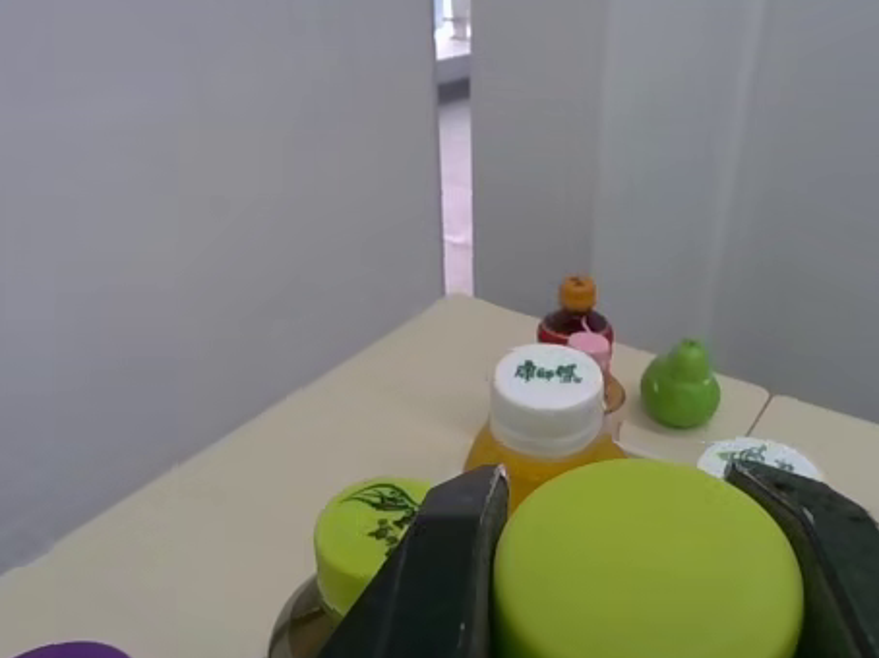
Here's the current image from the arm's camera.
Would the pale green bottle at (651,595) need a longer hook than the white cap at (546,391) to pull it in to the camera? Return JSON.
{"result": "no"}
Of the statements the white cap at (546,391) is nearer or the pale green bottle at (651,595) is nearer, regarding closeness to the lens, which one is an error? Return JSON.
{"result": "the white cap is nearer"}
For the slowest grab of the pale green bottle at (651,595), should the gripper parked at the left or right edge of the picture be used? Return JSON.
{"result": "left"}
